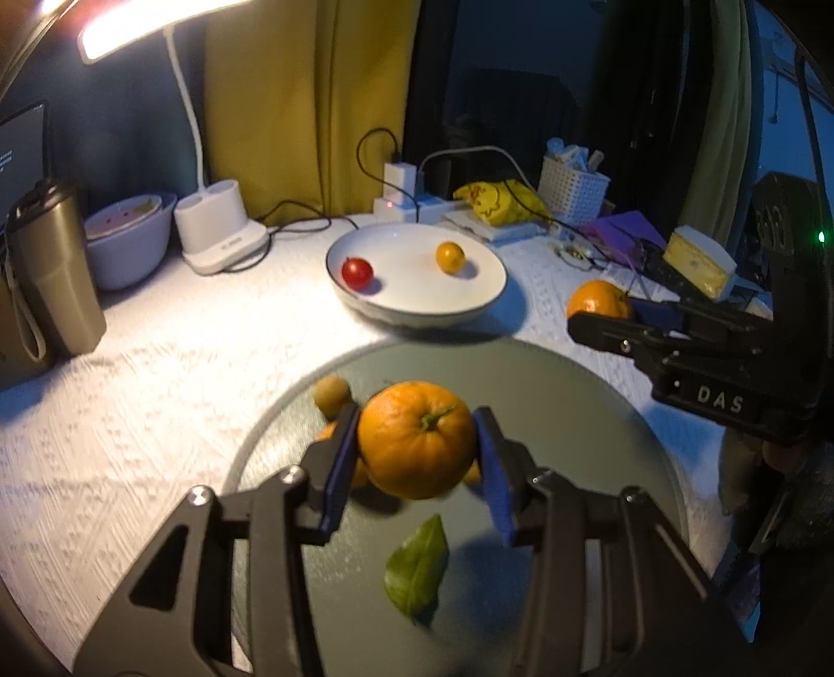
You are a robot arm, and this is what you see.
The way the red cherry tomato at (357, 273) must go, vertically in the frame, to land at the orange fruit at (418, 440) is down.
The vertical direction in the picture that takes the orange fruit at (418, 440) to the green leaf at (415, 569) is down.
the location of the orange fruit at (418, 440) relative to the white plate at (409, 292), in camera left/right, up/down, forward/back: 1 cm right, 7 cm down and 21 cm back
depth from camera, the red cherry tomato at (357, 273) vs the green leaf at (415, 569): farther
